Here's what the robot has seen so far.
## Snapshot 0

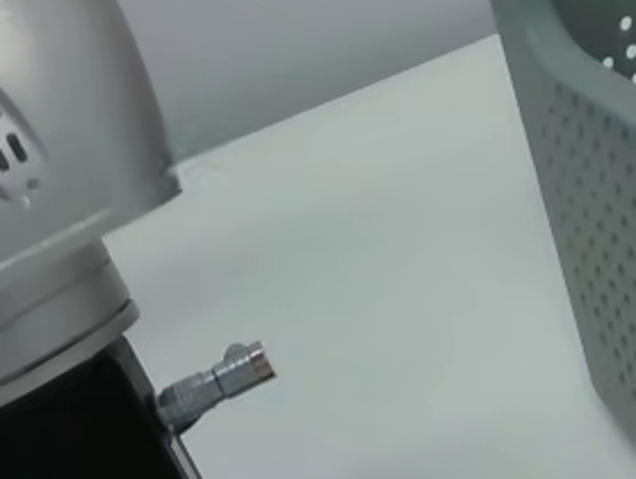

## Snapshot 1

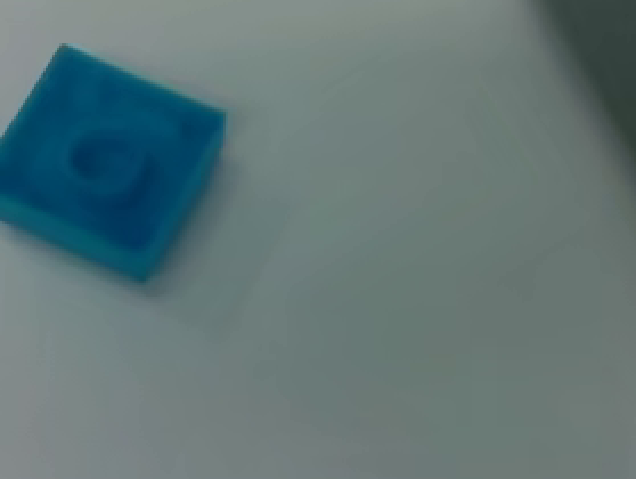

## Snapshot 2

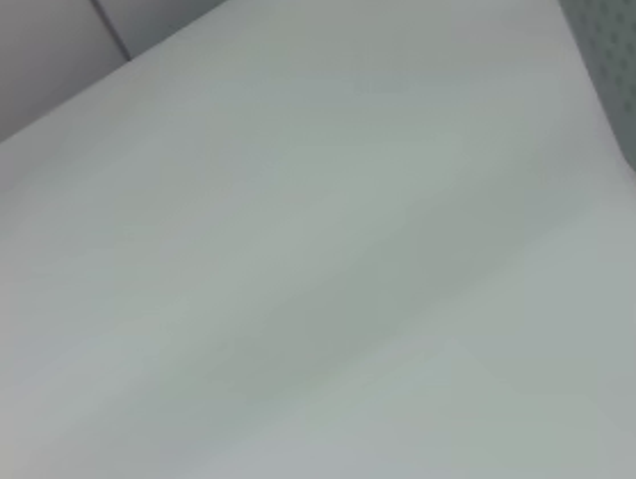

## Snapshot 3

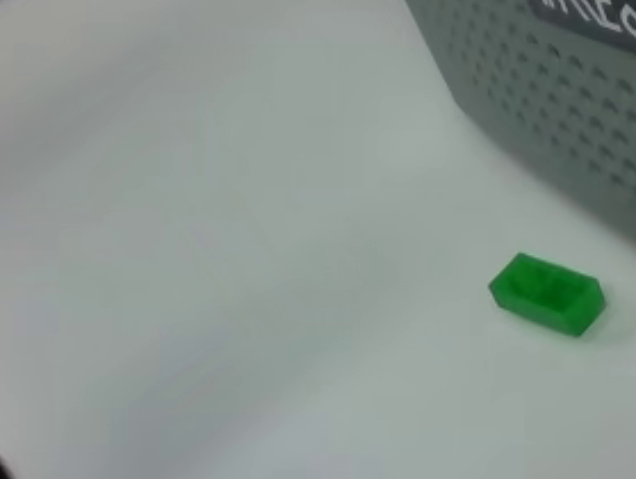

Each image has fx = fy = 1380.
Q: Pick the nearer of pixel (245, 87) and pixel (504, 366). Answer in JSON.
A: {"estimate": "pixel (504, 366)"}
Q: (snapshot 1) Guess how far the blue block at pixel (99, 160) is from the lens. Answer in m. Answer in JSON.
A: {"estimate_m": 0.228}
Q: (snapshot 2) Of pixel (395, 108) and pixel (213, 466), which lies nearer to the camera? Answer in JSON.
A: {"estimate": "pixel (213, 466)"}
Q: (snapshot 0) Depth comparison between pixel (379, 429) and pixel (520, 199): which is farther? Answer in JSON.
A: {"estimate": "pixel (520, 199)"}
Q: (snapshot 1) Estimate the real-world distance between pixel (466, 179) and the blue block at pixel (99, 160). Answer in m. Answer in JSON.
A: {"estimate_m": 0.064}
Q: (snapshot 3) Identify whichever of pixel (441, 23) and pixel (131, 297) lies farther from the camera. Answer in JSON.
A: {"estimate": "pixel (131, 297)"}
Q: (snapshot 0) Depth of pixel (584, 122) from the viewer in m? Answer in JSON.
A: {"estimate_m": 0.368}
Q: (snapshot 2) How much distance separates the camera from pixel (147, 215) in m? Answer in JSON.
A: {"estimate_m": 0.631}
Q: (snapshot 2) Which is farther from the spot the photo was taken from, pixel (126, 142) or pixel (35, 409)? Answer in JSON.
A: {"estimate": "pixel (126, 142)"}
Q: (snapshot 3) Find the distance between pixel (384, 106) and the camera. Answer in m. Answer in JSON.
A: {"estimate_m": 0.520}
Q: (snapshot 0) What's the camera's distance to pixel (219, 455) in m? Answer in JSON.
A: {"estimate_m": 0.518}
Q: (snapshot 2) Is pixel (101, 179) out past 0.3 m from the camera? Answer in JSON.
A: {"estimate": true}
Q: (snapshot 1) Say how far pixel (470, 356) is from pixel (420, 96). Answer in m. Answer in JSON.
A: {"estimate_m": 0.051}
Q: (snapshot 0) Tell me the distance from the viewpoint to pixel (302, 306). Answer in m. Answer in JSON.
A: {"estimate_m": 0.593}
